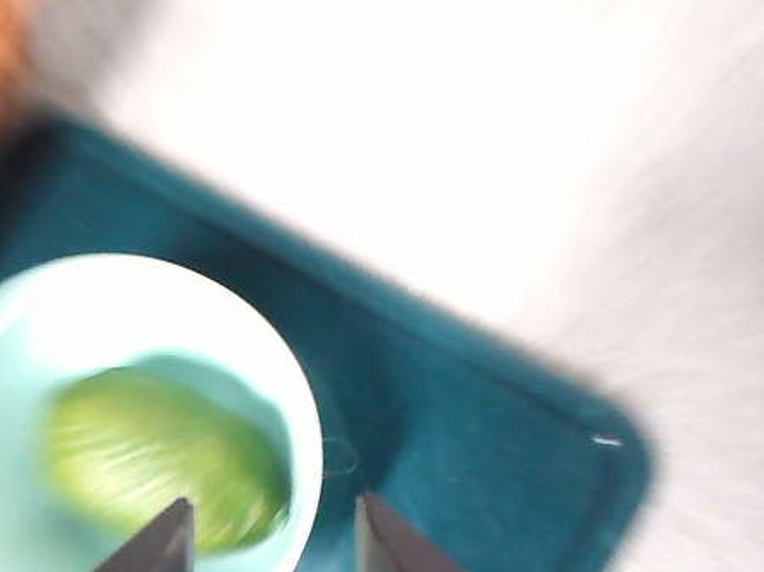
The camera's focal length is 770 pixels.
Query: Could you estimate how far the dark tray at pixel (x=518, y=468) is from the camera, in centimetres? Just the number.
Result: 25.4
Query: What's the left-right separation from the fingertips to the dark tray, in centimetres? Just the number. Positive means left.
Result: -8.1
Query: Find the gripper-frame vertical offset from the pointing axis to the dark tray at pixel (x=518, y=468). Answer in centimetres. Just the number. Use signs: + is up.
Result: -6.0
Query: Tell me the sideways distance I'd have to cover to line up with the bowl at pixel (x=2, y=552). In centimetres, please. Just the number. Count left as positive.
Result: +8.4
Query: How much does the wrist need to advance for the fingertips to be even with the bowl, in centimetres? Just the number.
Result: 9.5
